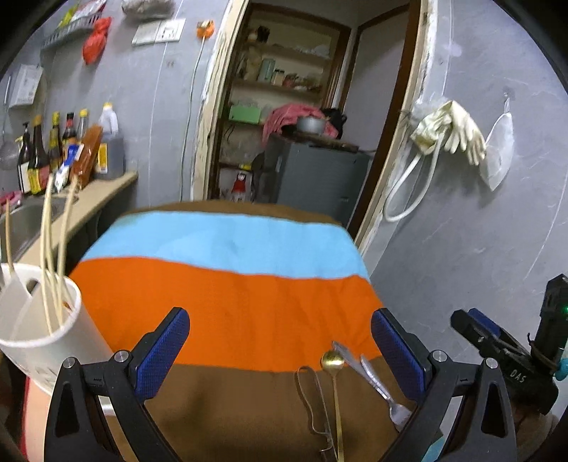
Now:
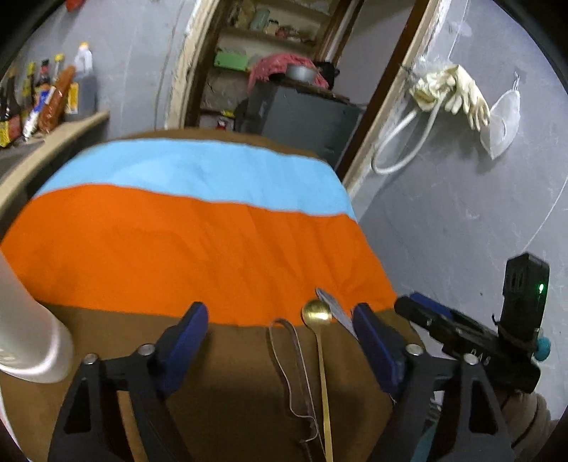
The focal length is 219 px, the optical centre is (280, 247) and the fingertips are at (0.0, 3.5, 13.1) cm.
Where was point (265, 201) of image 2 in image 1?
[289, 271]
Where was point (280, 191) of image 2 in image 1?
[300, 260]
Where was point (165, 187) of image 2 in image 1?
[205, 262]
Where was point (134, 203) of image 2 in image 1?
[181, 276]
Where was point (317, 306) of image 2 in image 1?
[333, 355]
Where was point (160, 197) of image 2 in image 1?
[202, 271]
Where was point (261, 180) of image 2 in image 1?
[284, 251]
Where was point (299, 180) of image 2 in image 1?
[317, 247]
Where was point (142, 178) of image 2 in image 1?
[185, 254]
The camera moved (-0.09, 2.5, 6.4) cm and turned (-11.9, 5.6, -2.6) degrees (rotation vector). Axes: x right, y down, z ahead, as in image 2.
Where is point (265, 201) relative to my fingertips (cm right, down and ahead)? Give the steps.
Same point in image 1: (289, 271)
Lens distortion: small
With the camera's turn undone = (289, 271) rotated by (11.9, -5.6, 2.6) degrees = (267, 225)
Disparity in y = 225 − 201 = 24 px
Pixels from centre = 225 − 247 = -22 px
Depth = (focal length × move down − pixels from centre × move ahead) / disparity = (219 × 2.5 − (-22) × 6.4) / 24 = (547.5 − (-140.8)) / 24 = 688.3 / 24 = 28.7 cm
Right of the camera ≈ -2.0 cm
Down from the camera ≈ -6.2 cm
From the fingertips = (right, down, depth) − fingertips = (-2.0, -6.2, 28.7) − (0.0, 3.5, 13.1) = (-2.0, -9.7, 15.6) cm
Would the fingertips close on that exact spot? no
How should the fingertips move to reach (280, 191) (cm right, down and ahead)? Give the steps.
Same point in image 1: (300, 260)
Lens distortion: small
With the camera's turn undone = (300, 260) rotated by (11.9, -5.6, 2.6) degrees = (279, 215)
Disparity in y = 215 − 191 = 24 px
Pixels from centre = 215 − 247 = -32 px
Depth = (focal length × move down − pixels from centre × move ahead) / disparity = (219 × 2.5 − (-32) × 6.4) / 24 = (547.5 − (-204.8)) / 24 = 752.3 / 24 = 31.3 cm
Right of the camera ≈ -0.1 cm
Down from the camera ≈ -8.3 cm
From the fingertips = (right, down, depth) − fingertips = (-0.1, -8.3, 31.3) − (0.0, 3.5, 13.1) = (-0.1, -11.8, 18.2) cm
Would the fingertips close on that exact spot? no
